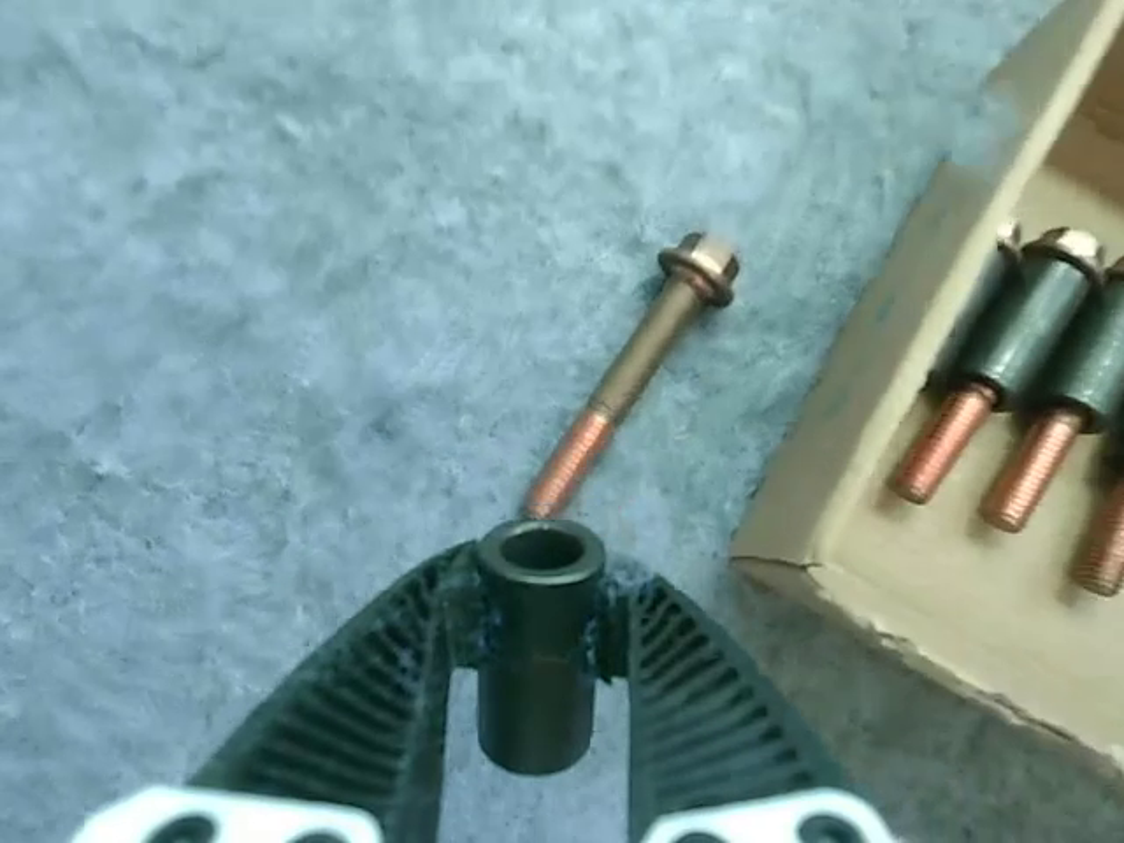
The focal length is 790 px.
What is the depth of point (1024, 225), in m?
0.204
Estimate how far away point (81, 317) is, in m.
0.178
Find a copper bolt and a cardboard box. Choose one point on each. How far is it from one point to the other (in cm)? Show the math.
Copper bolt: pixel (935, 452), depth ≈ 18.2 cm
Cardboard box: pixel (970, 601), depth ≈ 18.9 cm
Gap in the image plane ≈ 3.7 cm
Depth gap = 18.9 − 18.2 = 0.7 cm
Total distance = √(gap in the image plane² + depth gap²) = √(3.7² + 0.7²) = 3.8 cm
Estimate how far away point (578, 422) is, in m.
0.181
